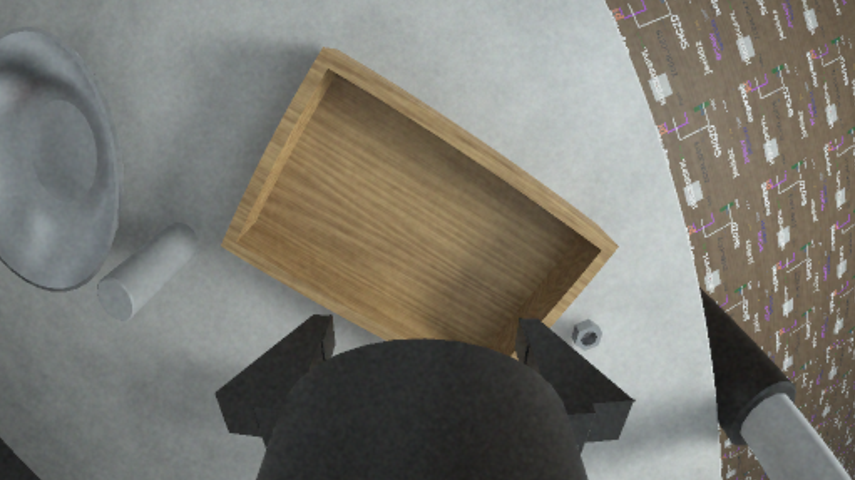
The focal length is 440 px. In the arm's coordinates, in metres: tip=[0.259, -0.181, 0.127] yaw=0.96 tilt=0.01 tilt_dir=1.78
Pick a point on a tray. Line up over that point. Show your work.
Tray: at (409, 218)
Where the gripper would land: (425, 221)
Offset right in the picture ≈ -0.010 m
Offset up in the picture ≈ 0.003 m
Picture right, in the arm's axes = (cos(yaw), sin(yaw)) = (cos(0.96), sin(0.96)) = (0.574, 0.819)
Picture up, in the arm's axes = (-sin(yaw), cos(yaw)) = (-0.819, 0.574)
Move = offset right × picture right + offset up × picture up = -0.010 × (0.574, 0.819) + 0.003 × (-0.819, 0.574) = (-0.008, -0.006) m
Goal = tip + move = (0.259, -0.181) + (-0.008, -0.006) = (0.251, -0.187) m
Distance to move = √((-0.008)² + (-0.006)²) = 0.010 m
Lined up before moving (within 0.02 m)? 0.010 < 0.02, so yes
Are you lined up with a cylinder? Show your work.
Cylinder: at (146, 271)
Where the gripper would land: (425, 221)
Offset right in the picture ≈ -0.160 m
Offset up in the picture ≈ -0.008 m
Picture right, in the arm's axes = (cos(yaw), sin(yaw)) = (cos(0.96), sin(0.96)) = (0.574, 0.819)
Picture up, in the arm's axes = (-sin(yaw), cos(yaw)) = (-0.819, 0.574)
Move = offset right × picture right + offset up × picture up = -0.160 × (0.574, 0.819) + (-0.008) × (-0.819, 0.574) = (-0.085, -0.136) m
Goal = tip + move = (0.259, -0.181) + (-0.085, -0.136) = (0.174, -0.317) m
Distance to move = √((-0.085)² + (-0.136)²) = 0.160 m
Lined up (within 0.02 m)? 0.160 ≥ 0.02, so no
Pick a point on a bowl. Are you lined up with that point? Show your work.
Bowl: at (40, 159)
Where the gripper would land: (425, 221)
Offset right in the picture ≈ -0.302 m
Offset up in the picture ≈ 0.052 m
Picture right, in the arm's axes = (cos(yaw), sin(yaw)) = (cos(0.96), sin(0.96)) = (0.574, 0.819)
Picture up, in the arm's axes = (-sin(yaw), cos(yaw)) = (-0.819, 0.574)
Move = offset right × picture right + offset up × picture up = -0.302 × (0.574, 0.819) + 0.052 × (-0.819, 0.574) = (-0.216, -0.217) m
Goal = tip + move = (0.259, -0.181) + (-0.216, -0.217) = (0.043, -0.398) m
Distance to move = √((-0.216)² + (-0.217)²) = 0.306 m
Lined up (within 0.02 m)? 0.306 ≥ 0.02, so no
